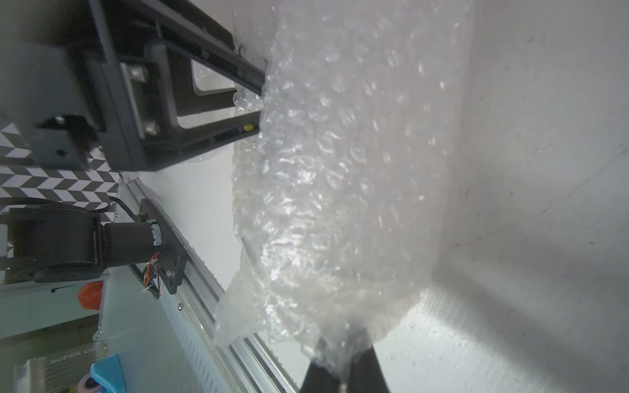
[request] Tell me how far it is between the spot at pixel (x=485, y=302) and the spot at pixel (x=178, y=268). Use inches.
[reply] Approx. 13.5 inches
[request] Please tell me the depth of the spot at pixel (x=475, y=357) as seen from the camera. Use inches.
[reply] Approx. 4.5 inches
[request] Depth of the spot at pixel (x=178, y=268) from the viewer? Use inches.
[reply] Approx. 11.9 inches
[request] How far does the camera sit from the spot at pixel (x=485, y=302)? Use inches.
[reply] Approx. 4.4 inches
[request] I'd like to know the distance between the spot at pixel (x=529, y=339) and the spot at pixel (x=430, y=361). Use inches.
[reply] Approx. 1.9 inches
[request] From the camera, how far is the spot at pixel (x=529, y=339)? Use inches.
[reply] Approx. 4.0 inches
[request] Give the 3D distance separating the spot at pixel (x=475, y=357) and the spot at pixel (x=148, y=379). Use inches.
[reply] Approx. 19.5 inches
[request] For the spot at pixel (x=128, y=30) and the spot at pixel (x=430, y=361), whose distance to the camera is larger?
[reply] The spot at pixel (x=430, y=361)
